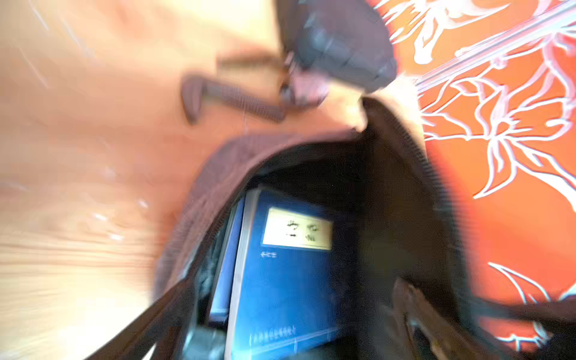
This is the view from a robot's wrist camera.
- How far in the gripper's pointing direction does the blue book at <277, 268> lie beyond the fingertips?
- 61 mm
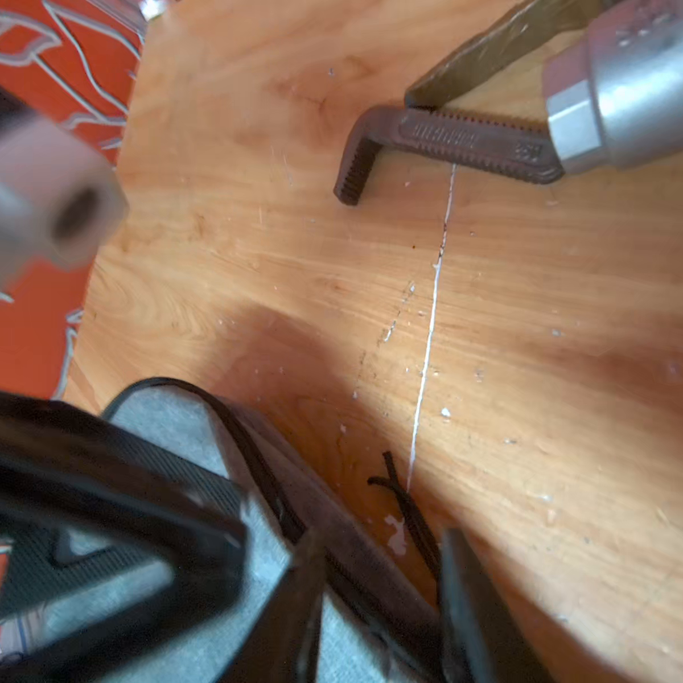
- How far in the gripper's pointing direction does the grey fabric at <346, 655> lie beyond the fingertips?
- 12 mm
